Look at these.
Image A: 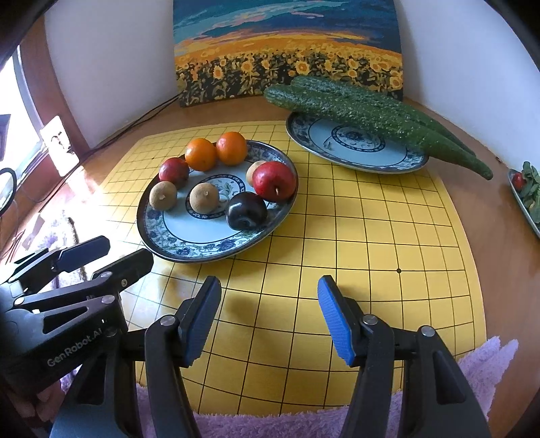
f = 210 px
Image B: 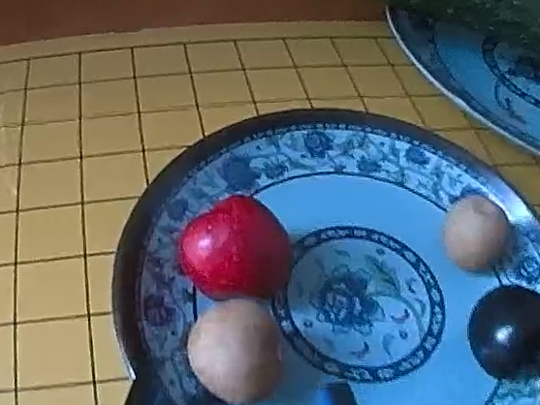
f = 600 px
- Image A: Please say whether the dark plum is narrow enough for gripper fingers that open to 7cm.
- yes
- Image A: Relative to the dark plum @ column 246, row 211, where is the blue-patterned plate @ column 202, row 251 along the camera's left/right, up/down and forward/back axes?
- left by 3.1cm, down by 2.8cm, forward by 0.4cm
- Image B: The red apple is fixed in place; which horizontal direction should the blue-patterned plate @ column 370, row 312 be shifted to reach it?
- left
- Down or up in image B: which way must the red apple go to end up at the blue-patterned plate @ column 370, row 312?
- down
